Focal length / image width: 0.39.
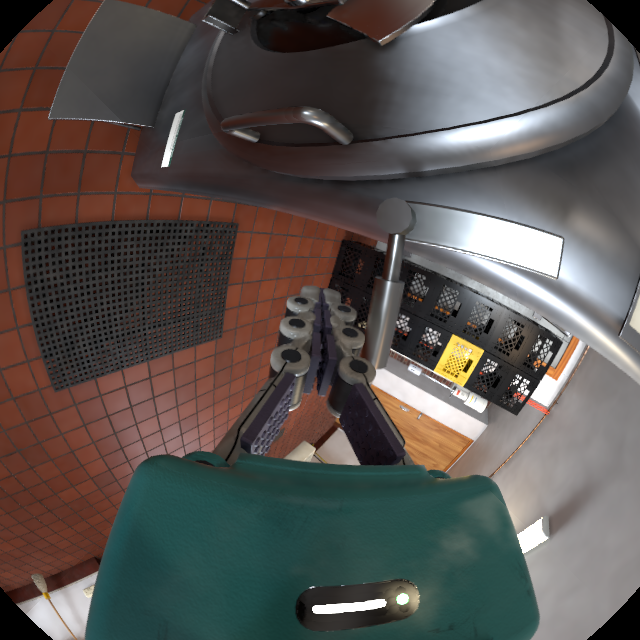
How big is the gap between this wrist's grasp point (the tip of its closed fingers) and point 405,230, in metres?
0.07

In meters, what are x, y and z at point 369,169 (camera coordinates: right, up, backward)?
(0.035, 0.106, -0.153)

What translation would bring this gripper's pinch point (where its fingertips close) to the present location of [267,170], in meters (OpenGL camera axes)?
(-0.053, 0.150, -0.072)

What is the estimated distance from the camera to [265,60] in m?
0.16

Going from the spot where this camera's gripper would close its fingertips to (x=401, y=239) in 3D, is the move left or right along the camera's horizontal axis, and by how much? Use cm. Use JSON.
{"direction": "right", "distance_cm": 4.6}

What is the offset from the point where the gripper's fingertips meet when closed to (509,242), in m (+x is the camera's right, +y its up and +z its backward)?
(0.099, 0.037, 0.050)

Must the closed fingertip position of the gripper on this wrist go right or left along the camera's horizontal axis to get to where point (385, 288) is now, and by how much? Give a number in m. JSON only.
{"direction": "right", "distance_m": 0.037}

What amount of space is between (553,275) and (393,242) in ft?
0.30

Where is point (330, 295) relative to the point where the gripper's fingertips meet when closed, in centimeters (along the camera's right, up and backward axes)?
(0.7, 1.2, 0.1)

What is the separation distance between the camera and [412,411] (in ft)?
12.80

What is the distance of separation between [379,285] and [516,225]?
0.279 ft

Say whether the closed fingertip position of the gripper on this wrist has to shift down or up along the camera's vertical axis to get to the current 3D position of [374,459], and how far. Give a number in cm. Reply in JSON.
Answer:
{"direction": "down", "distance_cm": 4.9}

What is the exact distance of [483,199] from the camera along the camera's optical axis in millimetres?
130

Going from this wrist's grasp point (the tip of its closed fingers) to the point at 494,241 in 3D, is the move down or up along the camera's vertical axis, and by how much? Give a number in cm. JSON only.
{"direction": "up", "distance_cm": 3.8}

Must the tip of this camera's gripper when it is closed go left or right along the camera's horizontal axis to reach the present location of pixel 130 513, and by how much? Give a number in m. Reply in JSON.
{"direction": "left", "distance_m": 0.029}

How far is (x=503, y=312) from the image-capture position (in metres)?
1.34

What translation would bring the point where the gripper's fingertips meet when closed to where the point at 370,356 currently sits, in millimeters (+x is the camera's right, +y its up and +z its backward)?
(32, -25, 1)

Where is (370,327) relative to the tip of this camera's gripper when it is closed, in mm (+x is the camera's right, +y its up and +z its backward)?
(31, -7, 4)

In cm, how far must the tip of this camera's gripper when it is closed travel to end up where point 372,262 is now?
174.0

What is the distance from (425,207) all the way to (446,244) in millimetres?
24
